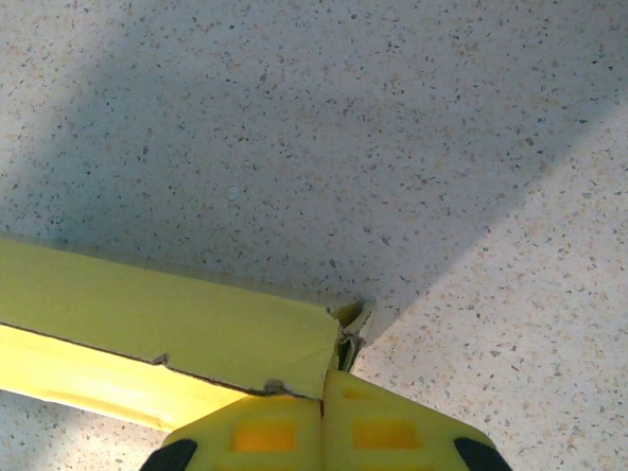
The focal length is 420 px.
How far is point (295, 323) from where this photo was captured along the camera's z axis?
100mm

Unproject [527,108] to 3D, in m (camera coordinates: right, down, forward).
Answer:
(0.115, -0.068, 0.221)

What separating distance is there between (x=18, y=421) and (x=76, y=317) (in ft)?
0.766

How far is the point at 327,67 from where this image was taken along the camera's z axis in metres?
0.242

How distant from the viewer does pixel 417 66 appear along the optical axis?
0.233 metres

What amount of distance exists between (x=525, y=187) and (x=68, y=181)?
274 mm

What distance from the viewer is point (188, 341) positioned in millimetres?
90

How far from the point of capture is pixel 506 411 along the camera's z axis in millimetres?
212

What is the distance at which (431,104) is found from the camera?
230 mm

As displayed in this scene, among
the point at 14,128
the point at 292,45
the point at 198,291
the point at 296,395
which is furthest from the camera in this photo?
the point at 14,128

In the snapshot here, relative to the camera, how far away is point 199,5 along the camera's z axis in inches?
10.19

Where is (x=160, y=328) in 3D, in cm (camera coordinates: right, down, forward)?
(-3.4, 2.1, 9.3)

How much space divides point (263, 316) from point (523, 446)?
18.4 cm

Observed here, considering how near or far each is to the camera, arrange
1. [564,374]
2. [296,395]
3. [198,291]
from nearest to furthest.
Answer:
1. [296,395]
2. [198,291]
3. [564,374]

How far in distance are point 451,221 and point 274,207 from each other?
99 mm

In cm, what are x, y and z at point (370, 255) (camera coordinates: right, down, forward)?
(3.1, 1.1, 23.0)

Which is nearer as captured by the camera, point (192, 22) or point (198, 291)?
point (198, 291)

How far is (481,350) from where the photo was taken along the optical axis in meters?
0.216

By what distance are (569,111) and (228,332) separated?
21.6 centimetres

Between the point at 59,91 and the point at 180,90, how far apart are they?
0.281 ft

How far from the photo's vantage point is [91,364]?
0.093 m

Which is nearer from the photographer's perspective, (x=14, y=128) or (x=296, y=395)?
(x=296, y=395)

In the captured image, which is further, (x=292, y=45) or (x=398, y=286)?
(x=292, y=45)
